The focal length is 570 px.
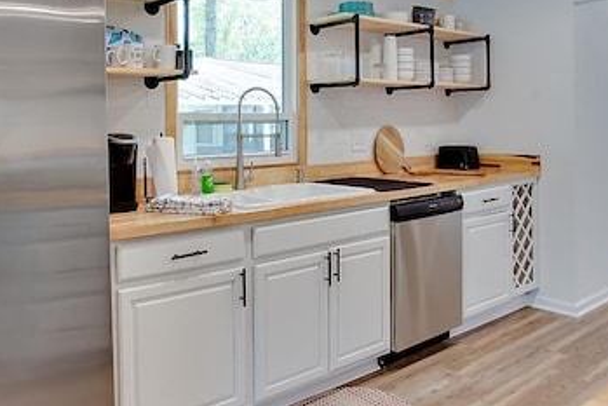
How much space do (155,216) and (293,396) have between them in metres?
1.15

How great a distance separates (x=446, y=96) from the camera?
4575mm

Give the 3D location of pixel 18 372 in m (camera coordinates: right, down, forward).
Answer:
(-0.83, 0.49, 1.62)

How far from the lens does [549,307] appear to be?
4.27 meters

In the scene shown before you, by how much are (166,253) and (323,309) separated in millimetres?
917

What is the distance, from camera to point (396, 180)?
369 centimetres

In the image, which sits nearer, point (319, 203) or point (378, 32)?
point (319, 203)

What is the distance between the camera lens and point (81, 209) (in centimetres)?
169

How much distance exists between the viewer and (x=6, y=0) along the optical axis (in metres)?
1.48

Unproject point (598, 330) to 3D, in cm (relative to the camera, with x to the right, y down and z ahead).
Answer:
(176, 75, 392)

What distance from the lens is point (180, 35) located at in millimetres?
2759

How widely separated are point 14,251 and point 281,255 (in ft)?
3.96

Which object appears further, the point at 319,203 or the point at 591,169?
the point at 591,169

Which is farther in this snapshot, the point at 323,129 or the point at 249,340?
the point at 323,129

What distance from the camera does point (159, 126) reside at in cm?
273

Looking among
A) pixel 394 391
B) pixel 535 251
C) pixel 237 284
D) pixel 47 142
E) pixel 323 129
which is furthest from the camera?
pixel 535 251

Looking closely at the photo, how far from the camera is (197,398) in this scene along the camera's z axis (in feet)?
7.54

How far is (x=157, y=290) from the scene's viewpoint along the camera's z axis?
2106 millimetres

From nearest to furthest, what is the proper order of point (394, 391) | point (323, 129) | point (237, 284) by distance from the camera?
point (237, 284) → point (394, 391) → point (323, 129)

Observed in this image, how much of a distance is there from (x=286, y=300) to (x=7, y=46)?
1.58m

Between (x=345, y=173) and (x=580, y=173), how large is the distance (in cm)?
159

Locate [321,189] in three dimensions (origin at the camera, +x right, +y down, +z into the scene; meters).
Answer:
(0.09, -0.08, 3.25)

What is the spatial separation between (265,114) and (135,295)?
1568 mm
